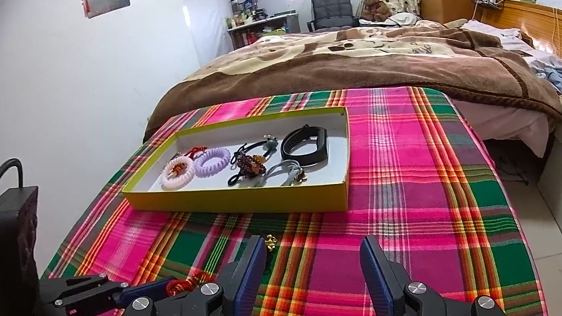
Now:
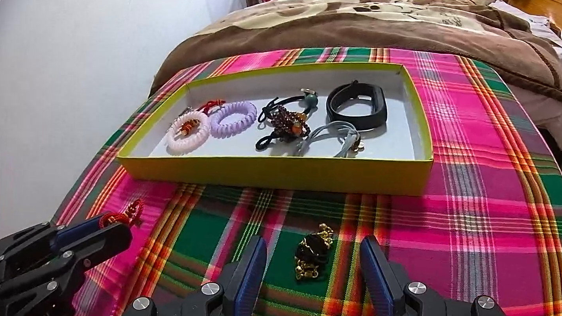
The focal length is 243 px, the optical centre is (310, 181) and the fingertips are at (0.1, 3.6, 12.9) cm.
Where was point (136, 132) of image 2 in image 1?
[136, 173]
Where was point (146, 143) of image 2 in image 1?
[145, 181]
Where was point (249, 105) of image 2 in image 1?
[224, 150]
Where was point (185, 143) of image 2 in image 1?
[176, 181]
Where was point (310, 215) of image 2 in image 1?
[263, 230]
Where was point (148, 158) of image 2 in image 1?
[147, 193]
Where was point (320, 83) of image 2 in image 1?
[280, 128]
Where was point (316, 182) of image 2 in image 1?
[268, 205]
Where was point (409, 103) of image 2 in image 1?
[347, 139]
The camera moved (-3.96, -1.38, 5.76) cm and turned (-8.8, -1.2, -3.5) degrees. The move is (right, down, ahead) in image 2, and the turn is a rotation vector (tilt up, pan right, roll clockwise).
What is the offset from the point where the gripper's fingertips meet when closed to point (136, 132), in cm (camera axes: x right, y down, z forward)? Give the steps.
Same point in image 1: (136, 173)
Lens distortion: too large to triangulate
Depth by eye ≈ 21.4 cm
Right of the camera ≈ -19.4 cm
Down from the camera ≈ -5.4 cm
Offset = (right, down, depth) - fingertips = (-19.4, -5.4, 21.4) - (0.1, 3.6, 12.9) = (-19.5, -9.0, 8.5) cm
Is that point where the fingertips would close? no
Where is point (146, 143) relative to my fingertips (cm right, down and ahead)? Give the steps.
Same point in image 1: (145, 181)
Lens distortion: too large to triangulate
Depth by eye ≈ 23.1 cm
Right of the camera ≈ -18.9 cm
Down from the camera ≈ -4.4 cm
Offset = (right, down, depth) - fingertips = (-18.9, -4.4, 23.1) - (0.1, 3.6, 12.9) = (-19.0, -8.0, 10.2) cm
Is that point where the fingertips would close? no
